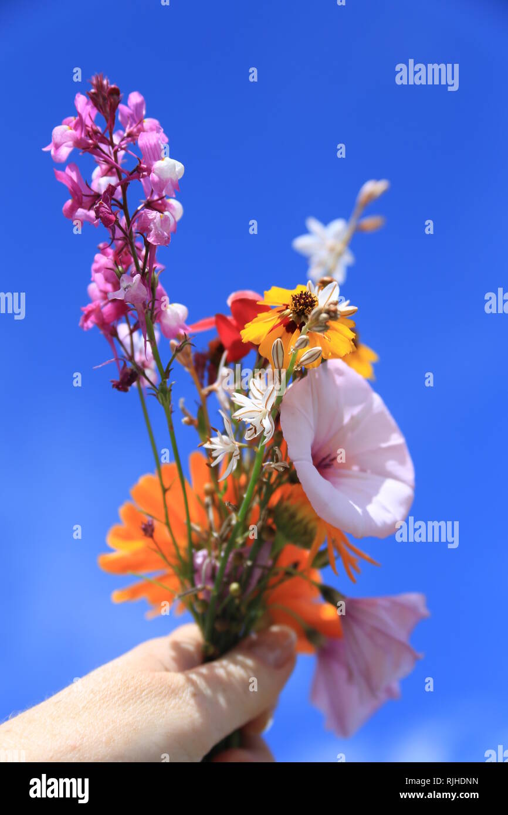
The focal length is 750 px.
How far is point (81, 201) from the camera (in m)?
0.265
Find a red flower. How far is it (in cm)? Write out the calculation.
Position in the image: (234, 323)
Edges: (226, 360), (253, 292)
Size in the image = sqrt((253 - 226)^2 + (360 - 292)^2) = 73 px
True size ≈ 3.1 cm
Distance from the camera = focal length * true size / size in the image = 750 * 3.1 / 73 = 31.8 cm
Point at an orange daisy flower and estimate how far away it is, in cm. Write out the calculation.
Position in the image: (296, 319)
Edges: (246, 325), (353, 323)
Size in the image = sqrt((353 - 246)^2 + (325 - 323)^2) = 107 px
True size ≈ 3.9 cm
Distance from the camera = focal length * true size / size in the image = 750 * 3.9 / 107 = 27.3 cm
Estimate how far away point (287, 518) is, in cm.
32.1
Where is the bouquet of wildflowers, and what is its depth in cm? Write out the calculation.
Position in the image: (246, 427)
Edges: (100, 75), (363, 720)
Size in the image = sqrt((363 - 100)^2 + (720 - 75)^2) = 697 px
True size ≈ 29.0 cm
Distance from the camera = focal length * true size / size in the image = 750 * 29.0 / 697 = 31.2 cm
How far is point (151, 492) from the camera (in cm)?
35.4
